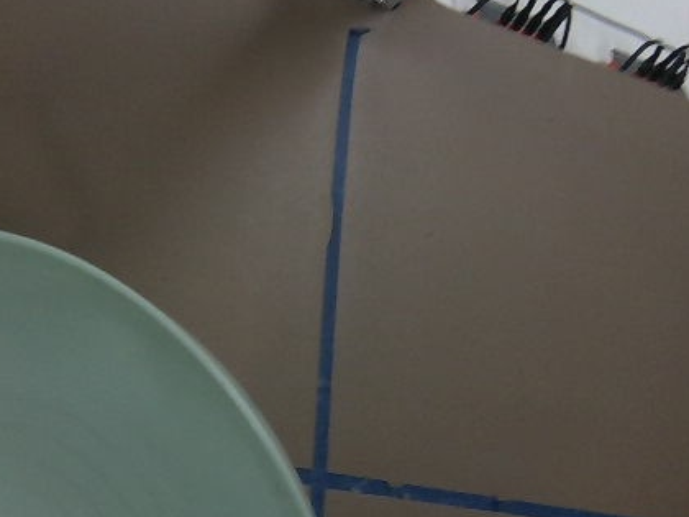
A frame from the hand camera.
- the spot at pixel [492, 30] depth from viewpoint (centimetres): 61
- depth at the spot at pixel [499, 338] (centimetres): 54
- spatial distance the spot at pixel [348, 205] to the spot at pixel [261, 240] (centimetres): 7
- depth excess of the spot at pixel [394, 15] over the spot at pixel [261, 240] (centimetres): 9
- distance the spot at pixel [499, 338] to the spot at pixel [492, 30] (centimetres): 25
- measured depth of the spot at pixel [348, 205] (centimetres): 52
